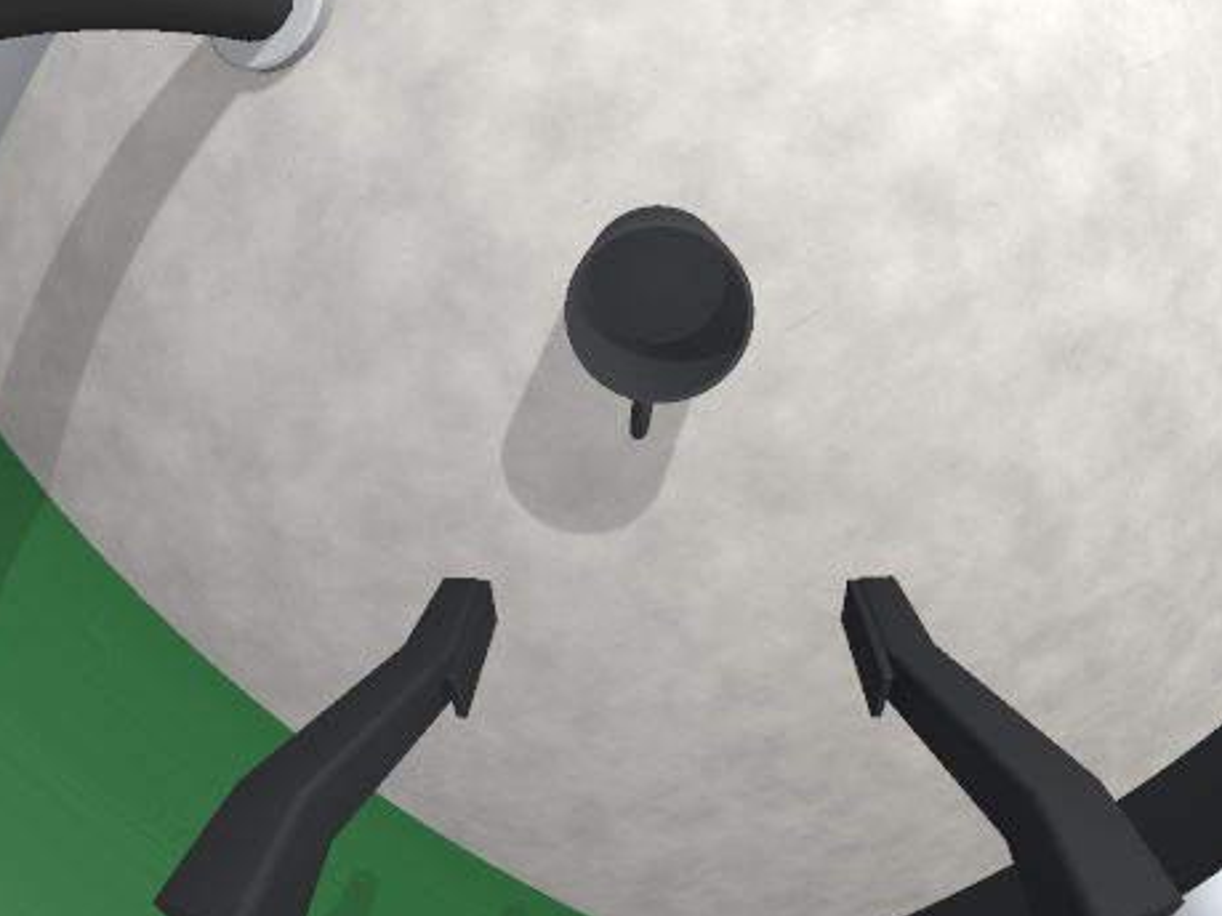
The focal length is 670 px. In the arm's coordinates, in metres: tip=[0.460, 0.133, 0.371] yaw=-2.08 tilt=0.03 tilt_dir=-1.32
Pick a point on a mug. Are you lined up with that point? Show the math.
Mug: pixel (658, 310)
Where the gripper would land: (657, 299)
Offset right in the picture ~ 0.000 m
Offset up in the picture ~ -0.007 m
Picture right, in the arm's axes = (cos(yaw), sin(yaw)) = (cos(-2.08), sin(-2.08)) = (-0.487, -0.873)
Picture up, in the arm's axes = (-sin(yaw), cos(yaw)) = (0.873, -0.487)
Move = offset right * picture right + offset up * picture up = 0.000 * (-0.487, -0.873) + (-0.007) * (0.873, -0.487) = (-0.006, 0.003) m
Target = tip + move = (0.460, 0.133) + (-0.006, 0.003) = (0.454, 0.136) m
Length of the move = sqrt((-0.006)**2 + 0.003**2) = 0.007 m
Lined up (within 0.02 m)? 0.007 < 0.02, so yes
